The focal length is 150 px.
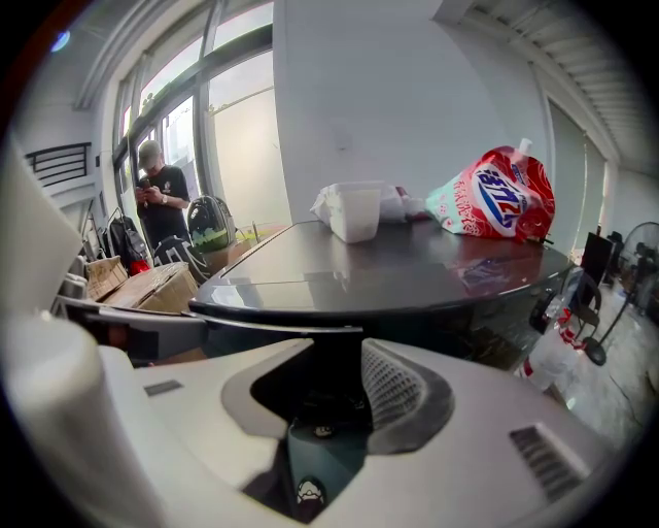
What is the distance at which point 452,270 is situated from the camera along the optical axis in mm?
133

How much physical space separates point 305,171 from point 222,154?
992mm

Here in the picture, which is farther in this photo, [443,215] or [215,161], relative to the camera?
[215,161]

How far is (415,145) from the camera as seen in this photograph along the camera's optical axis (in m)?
0.735

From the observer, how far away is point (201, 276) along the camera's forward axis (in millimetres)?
766

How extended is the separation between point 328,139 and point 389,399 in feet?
3.465

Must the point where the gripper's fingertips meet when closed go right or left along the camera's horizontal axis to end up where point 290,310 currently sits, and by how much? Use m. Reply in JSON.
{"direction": "left", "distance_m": 0.029}

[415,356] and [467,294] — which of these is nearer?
[415,356]

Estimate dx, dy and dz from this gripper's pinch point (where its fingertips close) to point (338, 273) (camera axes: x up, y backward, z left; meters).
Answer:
(0.041, -0.059, -0.009)

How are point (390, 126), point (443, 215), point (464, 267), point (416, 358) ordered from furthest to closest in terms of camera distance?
point (390, 126) → point (443, 215) → point (464, 267) → point (416, 358)

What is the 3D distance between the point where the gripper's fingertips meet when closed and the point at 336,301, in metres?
0.028

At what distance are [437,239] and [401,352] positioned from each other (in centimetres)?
22.0

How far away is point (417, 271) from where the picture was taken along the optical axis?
15.0 cm

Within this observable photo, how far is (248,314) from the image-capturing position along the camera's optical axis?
12.1 centimetres

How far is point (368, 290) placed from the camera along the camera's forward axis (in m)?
0.132

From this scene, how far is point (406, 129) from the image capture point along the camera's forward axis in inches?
27.63

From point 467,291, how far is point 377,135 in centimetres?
99.3

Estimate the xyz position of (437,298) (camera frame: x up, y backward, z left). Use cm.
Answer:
(-2.8, -10.8, -7.9)

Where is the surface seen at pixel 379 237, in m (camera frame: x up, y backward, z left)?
(0.044, -0.269, -0.076)

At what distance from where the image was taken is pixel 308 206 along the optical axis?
3.048 feet

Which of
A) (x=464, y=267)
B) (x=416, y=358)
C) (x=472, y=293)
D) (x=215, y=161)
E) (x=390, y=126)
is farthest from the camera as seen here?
(x=215, y=161)

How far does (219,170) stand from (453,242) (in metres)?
1.767

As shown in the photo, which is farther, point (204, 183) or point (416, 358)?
point (204, 183)

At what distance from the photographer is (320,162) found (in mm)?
822

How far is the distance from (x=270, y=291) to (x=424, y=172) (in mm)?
1049

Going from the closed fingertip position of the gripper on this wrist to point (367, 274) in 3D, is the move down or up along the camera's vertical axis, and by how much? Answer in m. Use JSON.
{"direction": "up", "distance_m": 0.040}

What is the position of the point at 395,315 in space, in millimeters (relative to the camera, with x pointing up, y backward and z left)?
(-38, -105, -43)
